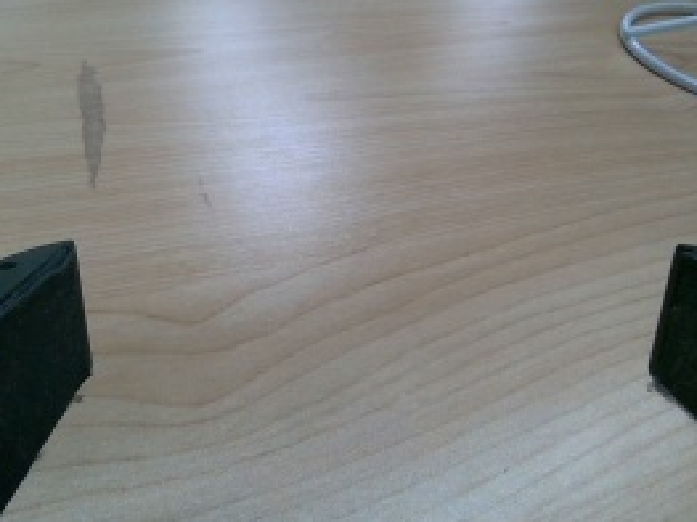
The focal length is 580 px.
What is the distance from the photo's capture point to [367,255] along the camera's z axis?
17.8cm

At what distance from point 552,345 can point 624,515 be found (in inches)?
1.80

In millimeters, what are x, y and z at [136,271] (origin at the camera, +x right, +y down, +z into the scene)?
(-61, 3, 162)

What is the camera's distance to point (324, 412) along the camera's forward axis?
0.453 ft

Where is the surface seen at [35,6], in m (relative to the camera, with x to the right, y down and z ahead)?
(-0.159, -0.130, 0.280)

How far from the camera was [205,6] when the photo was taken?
29.8 cm

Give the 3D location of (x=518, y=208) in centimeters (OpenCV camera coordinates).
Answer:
(5.9, -1.9, 20.4)

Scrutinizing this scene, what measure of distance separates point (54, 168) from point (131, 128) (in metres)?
0.034

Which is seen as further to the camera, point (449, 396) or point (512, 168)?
point (512, 168)

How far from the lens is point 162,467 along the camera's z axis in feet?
0.404

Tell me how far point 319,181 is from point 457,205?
0.159 ft

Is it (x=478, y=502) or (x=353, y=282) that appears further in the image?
(x=353, y=282)

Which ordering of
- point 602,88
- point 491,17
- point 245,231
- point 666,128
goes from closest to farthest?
1. point 245,231
2. point 666,128
3. point 602,88
4. point 491,17

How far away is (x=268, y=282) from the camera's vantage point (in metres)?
0.165

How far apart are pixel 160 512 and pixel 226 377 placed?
0.115ft

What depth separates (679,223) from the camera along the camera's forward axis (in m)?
0.208

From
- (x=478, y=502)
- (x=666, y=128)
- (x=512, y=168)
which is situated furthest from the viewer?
(x=666, y=128)

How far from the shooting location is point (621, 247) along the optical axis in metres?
0.195

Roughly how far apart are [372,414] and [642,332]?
0.085 m

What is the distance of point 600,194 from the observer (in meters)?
0.215

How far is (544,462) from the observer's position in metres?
0.136

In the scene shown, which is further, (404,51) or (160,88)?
(404,51)

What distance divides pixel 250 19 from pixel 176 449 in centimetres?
23.5
